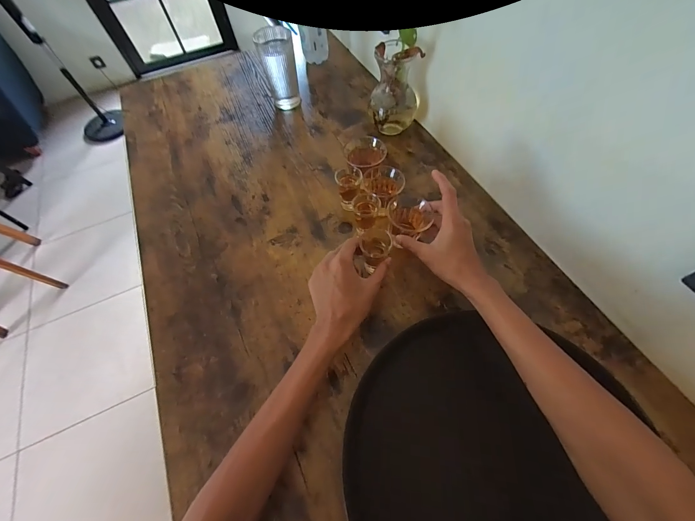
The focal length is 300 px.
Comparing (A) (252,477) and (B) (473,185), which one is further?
(B) (473,185)

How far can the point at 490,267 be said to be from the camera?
0.466m

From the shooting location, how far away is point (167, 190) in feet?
1.919

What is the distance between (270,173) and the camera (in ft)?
1.967

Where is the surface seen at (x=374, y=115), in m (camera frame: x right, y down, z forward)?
(0.055, -0.290, 0.599)

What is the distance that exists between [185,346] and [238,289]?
0.108 m

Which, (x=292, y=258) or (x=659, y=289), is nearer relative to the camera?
(x=659, y=289)

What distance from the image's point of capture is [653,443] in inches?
9.05

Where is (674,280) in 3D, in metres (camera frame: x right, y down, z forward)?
(0.347, 0.021, 0.318)

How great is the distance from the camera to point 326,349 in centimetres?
34.4

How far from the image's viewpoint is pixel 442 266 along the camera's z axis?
38.8 cm

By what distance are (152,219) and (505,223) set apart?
0.620 meters

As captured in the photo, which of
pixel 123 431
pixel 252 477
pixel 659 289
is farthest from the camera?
pixel 123 431

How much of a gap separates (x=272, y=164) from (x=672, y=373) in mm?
692

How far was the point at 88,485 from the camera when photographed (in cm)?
123.8

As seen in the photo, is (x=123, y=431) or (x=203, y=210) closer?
(x=203, y=210)

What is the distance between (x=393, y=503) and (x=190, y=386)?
289 millimetres

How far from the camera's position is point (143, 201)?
0.559 metres

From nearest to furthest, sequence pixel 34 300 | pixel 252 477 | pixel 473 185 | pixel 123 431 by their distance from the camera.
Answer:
pixel 252 477 < pixel 473 185 < pixel 123 431 < pixel 34 300

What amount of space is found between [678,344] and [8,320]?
2.643m

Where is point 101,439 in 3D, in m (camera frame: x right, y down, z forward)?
(-1.060, 0.771, 1.291)

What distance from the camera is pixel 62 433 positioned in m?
1.279

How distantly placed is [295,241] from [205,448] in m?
0.312
